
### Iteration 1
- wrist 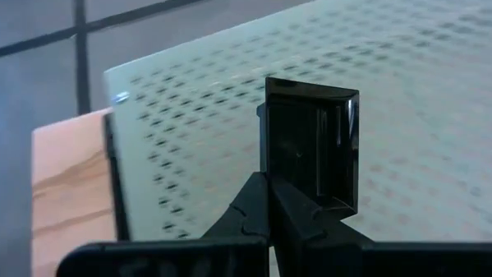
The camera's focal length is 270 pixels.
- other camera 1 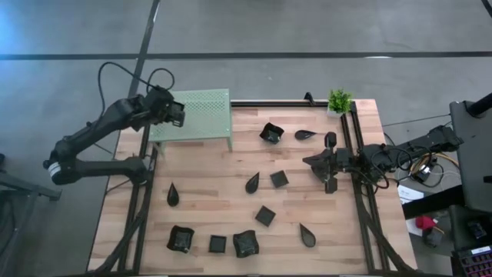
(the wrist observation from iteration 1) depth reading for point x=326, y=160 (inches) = 5.1

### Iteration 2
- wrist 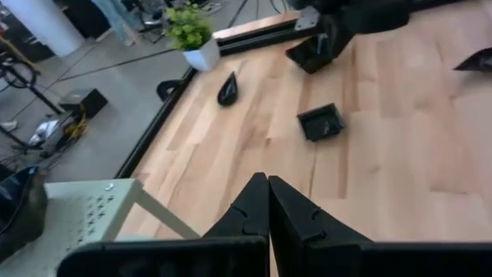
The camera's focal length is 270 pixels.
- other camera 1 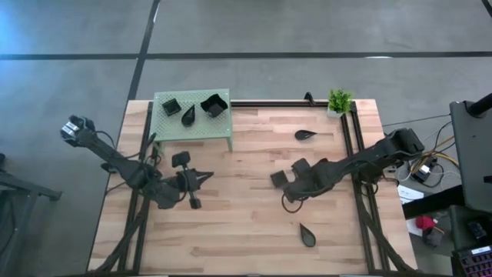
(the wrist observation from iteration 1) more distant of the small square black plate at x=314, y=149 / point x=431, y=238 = point x=431, y=238
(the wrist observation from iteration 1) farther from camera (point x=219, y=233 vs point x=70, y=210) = point x=70, y=210
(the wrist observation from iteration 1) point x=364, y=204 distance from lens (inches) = 6.3
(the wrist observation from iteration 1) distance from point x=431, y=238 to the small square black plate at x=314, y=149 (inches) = 3.7
